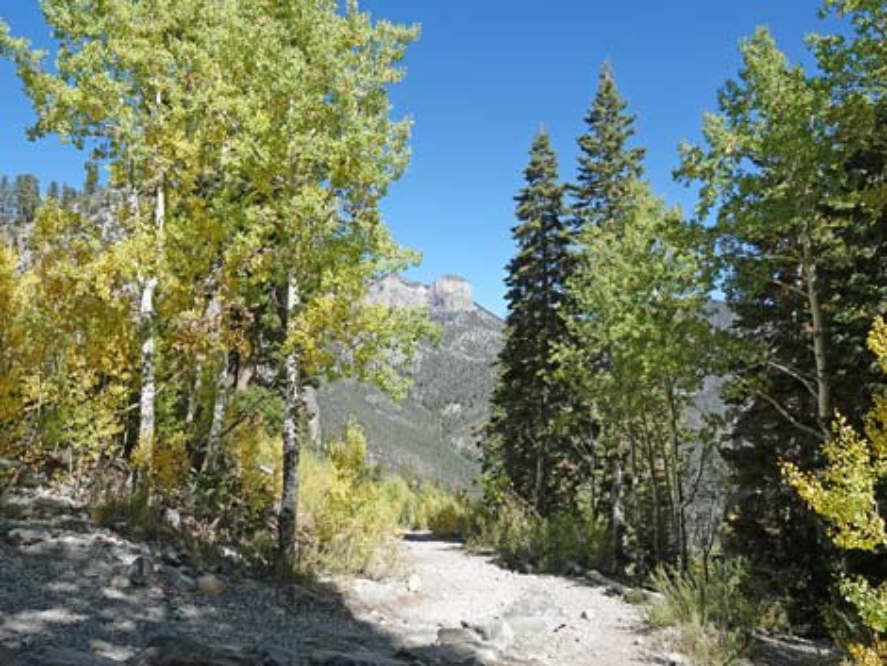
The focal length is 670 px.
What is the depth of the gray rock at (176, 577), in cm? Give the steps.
Opposite edges: (162, 576), (195, 582)
Real span: about 36.7 cm
Span in pixels = sqrt((195 - 162)^2 + (582 - 576)^2) = 34 px
Distance from the camera = focal length * real span / span in pixels = 670 * 36.7 / 34 = 723.2 cm
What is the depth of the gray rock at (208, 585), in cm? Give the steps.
Opposite edges: (196, 584), (224, 584)
Real span: about 31.8 cm
Span in pixels = 224 - 196 = 28 px
Distance from the camera = focal length * real span / span in pixels = 670 * 31.8 / 28 = 760.9 cm
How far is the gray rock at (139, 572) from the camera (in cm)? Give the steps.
Opposite edges: (141, 554), (141, 586)
Real span: about 33.3 cm
Span in pixels = 586 - 554 = 32 px
Distance from the camera = focal length * real span / span in pixels = 670 * 33.3 / 32 = 697.2 cm
